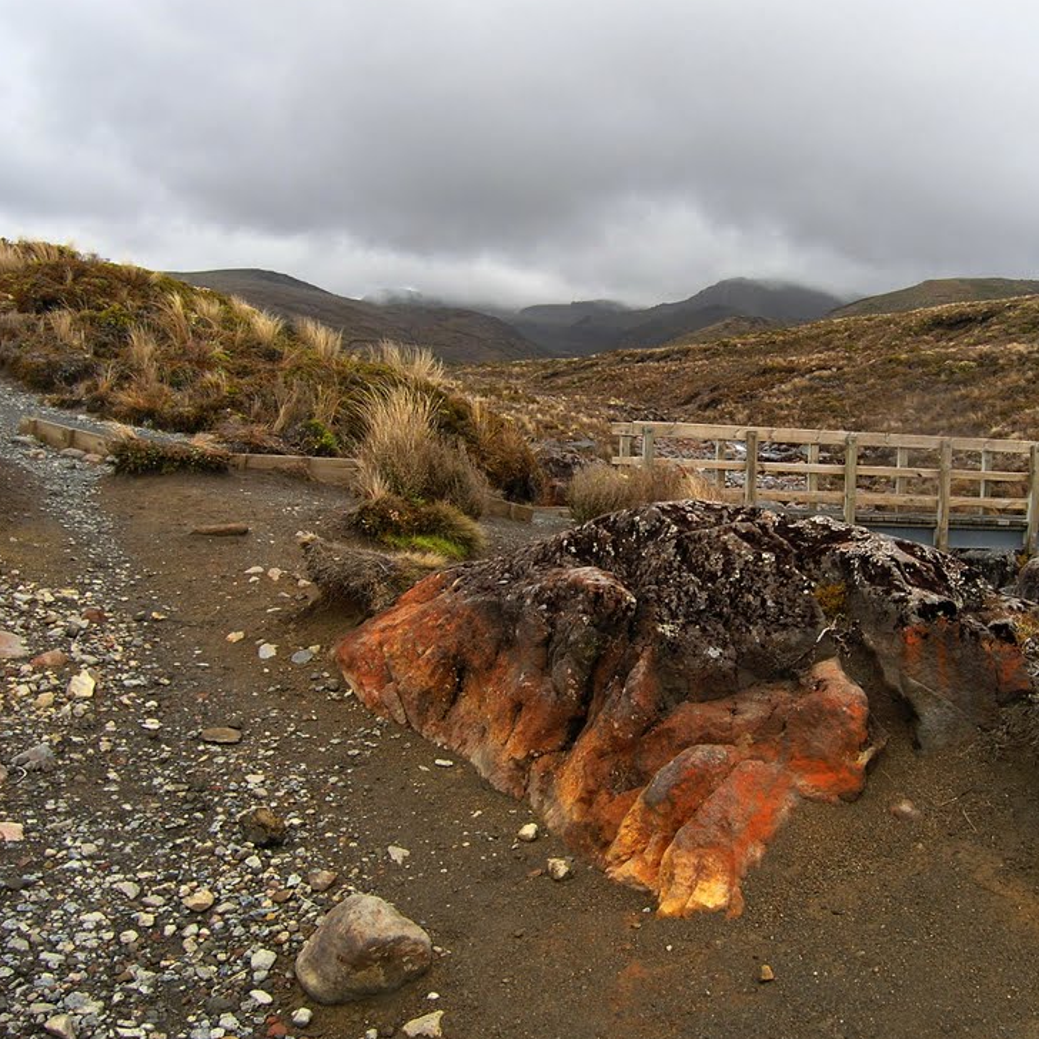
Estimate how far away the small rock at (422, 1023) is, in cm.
327.9
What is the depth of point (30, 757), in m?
4.551
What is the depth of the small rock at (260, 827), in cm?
434.6
